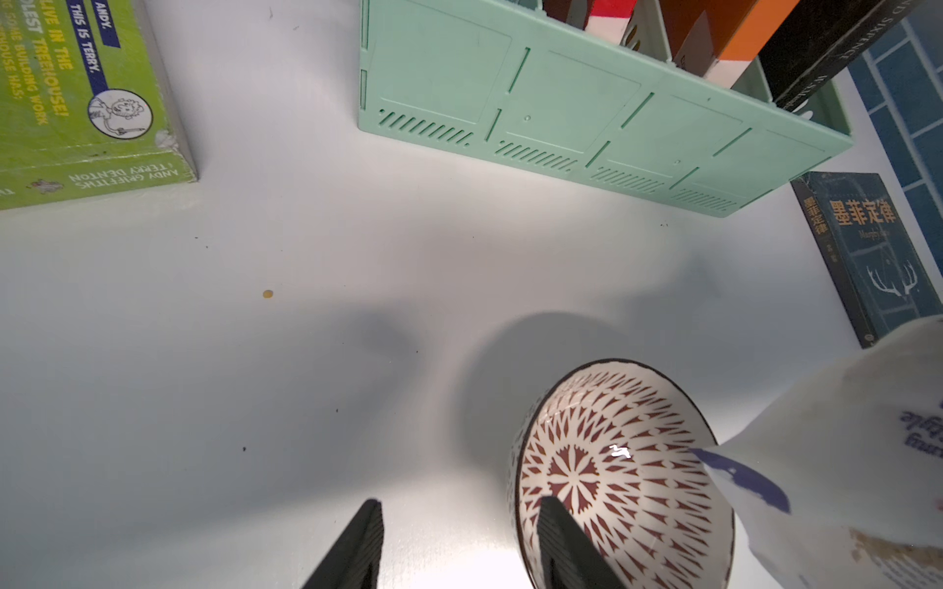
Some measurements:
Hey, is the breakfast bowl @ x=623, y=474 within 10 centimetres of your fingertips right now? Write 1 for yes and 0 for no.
0
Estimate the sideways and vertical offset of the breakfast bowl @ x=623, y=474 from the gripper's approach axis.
9.3 centimetres to the right, 7.4 centimetres down
